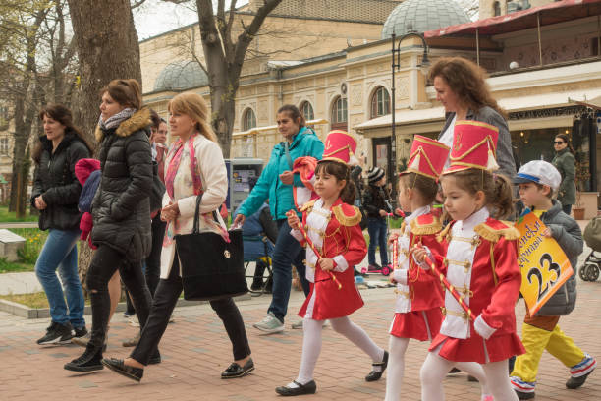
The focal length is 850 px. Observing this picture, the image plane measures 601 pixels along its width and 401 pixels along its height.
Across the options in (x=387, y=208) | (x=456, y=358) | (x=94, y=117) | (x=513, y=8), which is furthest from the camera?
(x=513, y=8)

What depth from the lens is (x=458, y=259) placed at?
13.4 ft

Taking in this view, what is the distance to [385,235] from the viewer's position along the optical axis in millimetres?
13547

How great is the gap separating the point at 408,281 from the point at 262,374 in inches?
68.5

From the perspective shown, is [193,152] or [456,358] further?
[193,152]

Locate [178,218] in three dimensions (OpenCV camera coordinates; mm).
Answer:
(-844, 125, 5848)

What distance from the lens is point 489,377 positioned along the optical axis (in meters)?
4.00

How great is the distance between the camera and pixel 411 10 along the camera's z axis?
4594 cm

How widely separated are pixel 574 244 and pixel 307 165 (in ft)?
8.64

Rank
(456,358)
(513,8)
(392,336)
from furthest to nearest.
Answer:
(513,8) → (392,336) → (456,358)

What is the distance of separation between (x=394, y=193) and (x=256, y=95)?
1966cm

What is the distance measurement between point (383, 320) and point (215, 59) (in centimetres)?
1815

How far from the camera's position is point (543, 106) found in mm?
29547

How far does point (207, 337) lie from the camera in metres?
7.55

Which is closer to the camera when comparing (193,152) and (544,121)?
(193,152)

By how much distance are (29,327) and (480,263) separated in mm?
5533

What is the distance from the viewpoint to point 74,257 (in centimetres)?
749

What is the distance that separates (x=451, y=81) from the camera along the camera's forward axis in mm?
5113

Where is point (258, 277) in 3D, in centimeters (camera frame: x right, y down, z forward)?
(-52, 97, 1065)

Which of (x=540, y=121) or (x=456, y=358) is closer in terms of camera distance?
(x=456, y=358)

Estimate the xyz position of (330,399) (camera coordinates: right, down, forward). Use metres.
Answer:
(0.19, 1.25, 5.33)

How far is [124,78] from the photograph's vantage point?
9617 millimetres

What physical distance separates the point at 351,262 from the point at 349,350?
5.24ft
